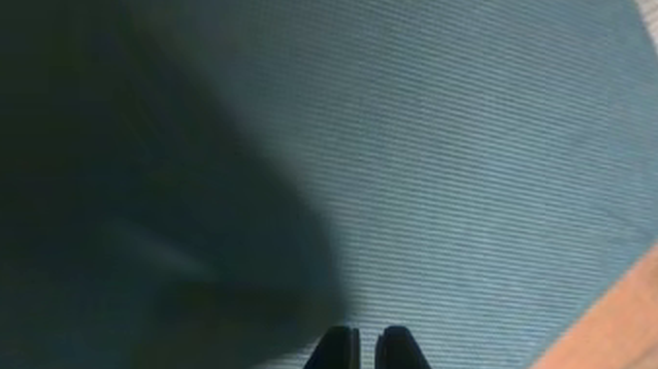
depth gap point <591, 329> vs point <303, 187> ... 6cm.
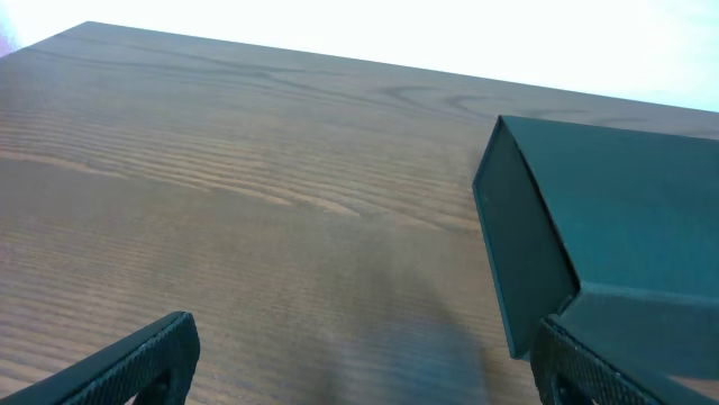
depth gap point <320, 142> vs point <572, 344> ... 33cm.
